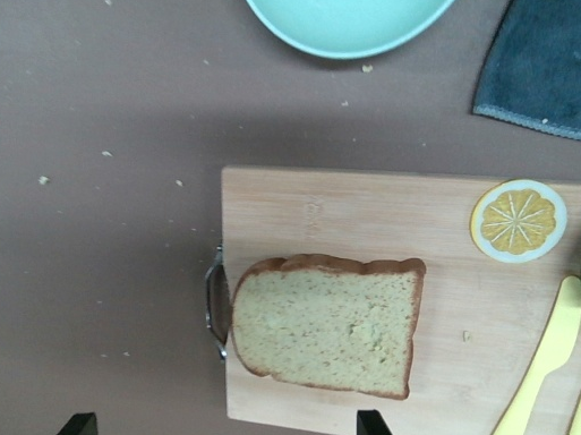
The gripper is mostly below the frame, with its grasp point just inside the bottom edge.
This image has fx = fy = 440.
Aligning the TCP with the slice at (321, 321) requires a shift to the right.
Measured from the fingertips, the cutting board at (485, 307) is 0.243 m away.
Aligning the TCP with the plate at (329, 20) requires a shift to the right.
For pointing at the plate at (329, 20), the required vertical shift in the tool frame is up.
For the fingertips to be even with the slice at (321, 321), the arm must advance 0.175 m.
